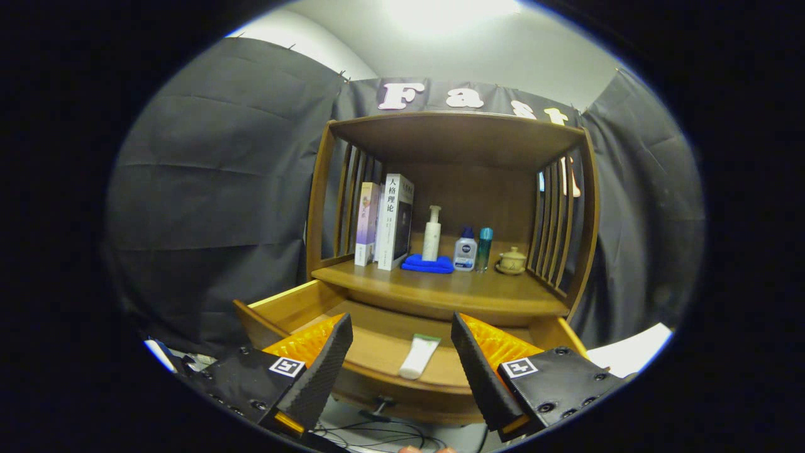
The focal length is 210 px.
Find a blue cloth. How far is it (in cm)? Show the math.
Pixel: (440, 266)
Edges: (403, 261), (453, 265)
Size in pixels = √((453 - 403)² + (265 - 261)²) = 50 px
Physical size ≈ 13.3 cm
Distance = focal length · physical size / size in pixels = 210 · 13.3 / 50 = 55.9 cm
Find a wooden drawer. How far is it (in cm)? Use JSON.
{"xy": [311, 299], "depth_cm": 40.3}
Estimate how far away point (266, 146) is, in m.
0.76
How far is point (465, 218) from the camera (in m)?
0.67
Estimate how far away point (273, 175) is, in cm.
83.9
